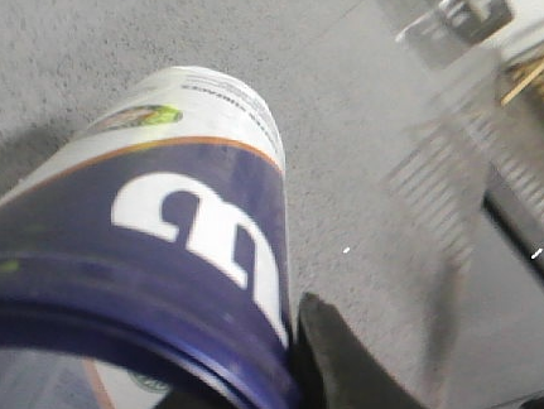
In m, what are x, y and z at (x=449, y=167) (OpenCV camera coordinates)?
(0.213, -0.044, 0.737)

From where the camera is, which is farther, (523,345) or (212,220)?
(523,345)

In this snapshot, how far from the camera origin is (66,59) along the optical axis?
1.156 feet

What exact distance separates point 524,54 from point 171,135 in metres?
1.42

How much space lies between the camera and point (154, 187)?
113mm

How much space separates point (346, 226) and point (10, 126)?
0.27m

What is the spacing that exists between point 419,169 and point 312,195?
229 millimetres

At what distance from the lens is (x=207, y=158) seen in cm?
13.6

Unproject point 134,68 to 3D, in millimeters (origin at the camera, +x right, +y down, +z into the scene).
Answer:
(-87, -86, 393)

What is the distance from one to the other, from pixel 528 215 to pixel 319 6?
1.517 feet

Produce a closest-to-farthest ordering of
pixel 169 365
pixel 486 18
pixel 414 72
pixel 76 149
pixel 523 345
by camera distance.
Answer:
1. pixel 169 365
2. pixel 76 149
3. pixel 414 72
4. pixel 523 345
5. pixel 486 18

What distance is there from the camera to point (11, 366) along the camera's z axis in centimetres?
20.6

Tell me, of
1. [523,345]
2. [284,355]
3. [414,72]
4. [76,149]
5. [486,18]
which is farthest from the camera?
[486,18]

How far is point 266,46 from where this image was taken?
21.32 inches

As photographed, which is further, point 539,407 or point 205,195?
point 539,407

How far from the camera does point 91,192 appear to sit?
0.353 ft

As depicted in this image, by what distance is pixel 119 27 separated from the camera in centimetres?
40.3

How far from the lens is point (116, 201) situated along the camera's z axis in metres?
0.11

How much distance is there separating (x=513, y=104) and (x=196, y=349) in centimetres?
120.9

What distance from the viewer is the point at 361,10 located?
786 mm

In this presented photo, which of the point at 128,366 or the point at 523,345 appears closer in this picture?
the point at 128,366

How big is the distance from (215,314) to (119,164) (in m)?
0.04

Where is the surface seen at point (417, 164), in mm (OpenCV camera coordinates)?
(156, -43, 663)
